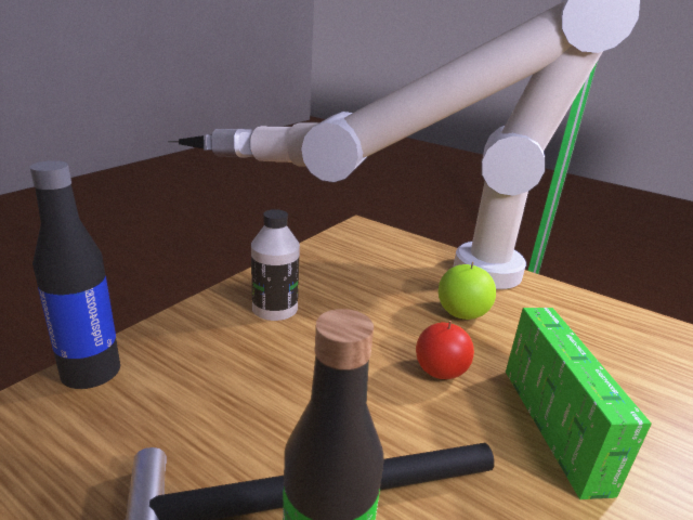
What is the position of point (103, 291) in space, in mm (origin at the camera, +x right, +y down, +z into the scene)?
(-243, 32, 506)

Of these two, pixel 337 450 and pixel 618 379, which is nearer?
pixel 337 450

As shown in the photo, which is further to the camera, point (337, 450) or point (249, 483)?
point (249, 483)

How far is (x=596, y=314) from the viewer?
73.5 cm

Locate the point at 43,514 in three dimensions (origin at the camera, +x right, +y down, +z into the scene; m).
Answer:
(-0.241, 0.202, 0.403)

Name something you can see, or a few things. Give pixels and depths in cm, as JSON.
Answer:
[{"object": "box", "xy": [575, 404], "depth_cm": 45.8}, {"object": "bottle", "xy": [72, 284], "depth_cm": 47.5}]

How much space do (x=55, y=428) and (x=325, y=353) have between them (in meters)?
0.37

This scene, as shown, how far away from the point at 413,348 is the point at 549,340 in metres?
0.18

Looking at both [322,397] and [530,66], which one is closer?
[322,397]

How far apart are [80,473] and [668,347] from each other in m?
0.70

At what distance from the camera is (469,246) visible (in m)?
0.83

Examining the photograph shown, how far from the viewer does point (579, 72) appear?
643 mm

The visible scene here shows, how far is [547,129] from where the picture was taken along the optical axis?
0.68 metres

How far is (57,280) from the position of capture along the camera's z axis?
0.47 meters

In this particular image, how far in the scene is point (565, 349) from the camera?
0.49m

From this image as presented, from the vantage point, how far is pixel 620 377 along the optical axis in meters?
0.61

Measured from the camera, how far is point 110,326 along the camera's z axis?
1.736 feet

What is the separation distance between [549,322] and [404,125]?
327 millimetres
